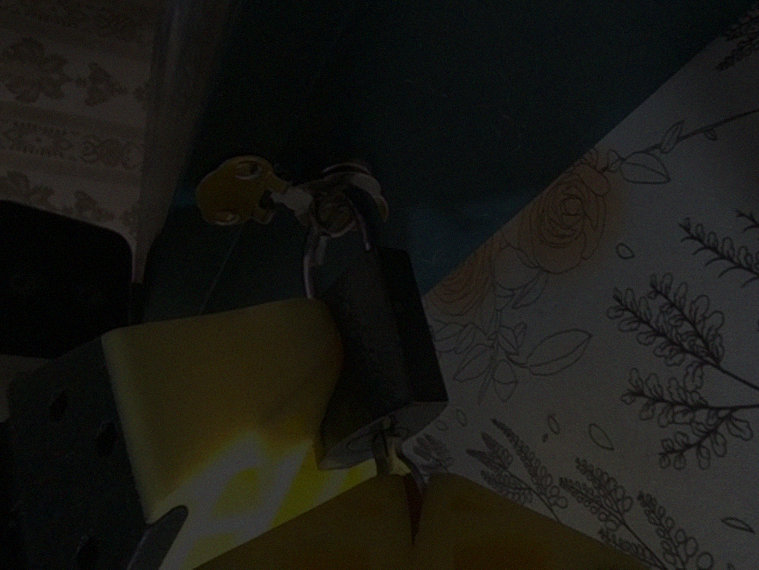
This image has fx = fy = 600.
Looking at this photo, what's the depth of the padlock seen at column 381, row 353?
The distance between the lens and the padlock seen at column 381, row 353 is 9.0 cm.
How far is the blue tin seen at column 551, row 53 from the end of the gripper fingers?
Straight-line range from the fingertips to the blue tin seen at column 551, row 53: 7.6 cm.
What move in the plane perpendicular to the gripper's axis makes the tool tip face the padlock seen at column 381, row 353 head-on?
For a straight-on approach to the padlock seen at column 381, row 353, shift the end effector 0.4 cm left and 2.4 cm up.
